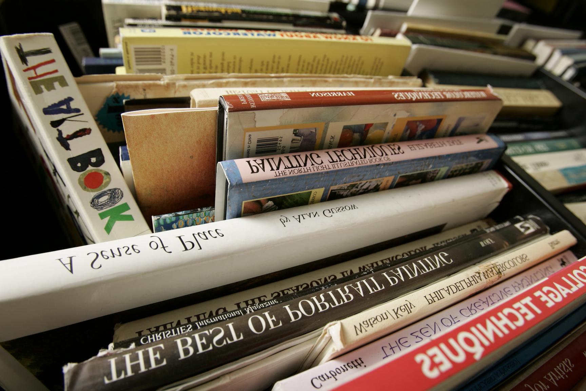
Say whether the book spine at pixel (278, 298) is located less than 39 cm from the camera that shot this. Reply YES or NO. YES
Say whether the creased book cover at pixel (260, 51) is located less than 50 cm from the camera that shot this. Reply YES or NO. YES
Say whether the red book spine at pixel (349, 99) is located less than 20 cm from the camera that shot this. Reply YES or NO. NO
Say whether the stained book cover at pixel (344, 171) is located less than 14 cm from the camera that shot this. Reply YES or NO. NO
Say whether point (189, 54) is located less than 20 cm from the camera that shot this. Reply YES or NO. NO
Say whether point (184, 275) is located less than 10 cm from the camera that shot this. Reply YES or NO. NO
